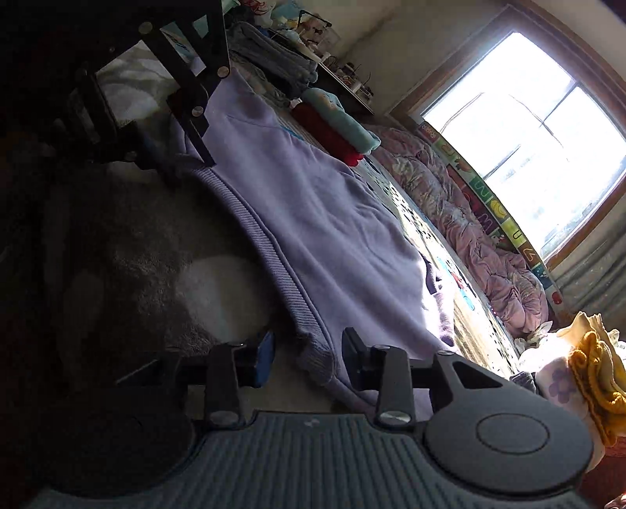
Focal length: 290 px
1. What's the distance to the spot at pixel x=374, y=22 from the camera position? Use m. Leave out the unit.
1.81
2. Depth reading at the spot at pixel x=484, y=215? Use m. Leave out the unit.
1.59
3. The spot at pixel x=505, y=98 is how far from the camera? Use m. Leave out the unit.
1.46
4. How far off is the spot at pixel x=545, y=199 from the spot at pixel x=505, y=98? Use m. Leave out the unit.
0.77
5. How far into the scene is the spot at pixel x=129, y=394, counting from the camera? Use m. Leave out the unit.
0.06
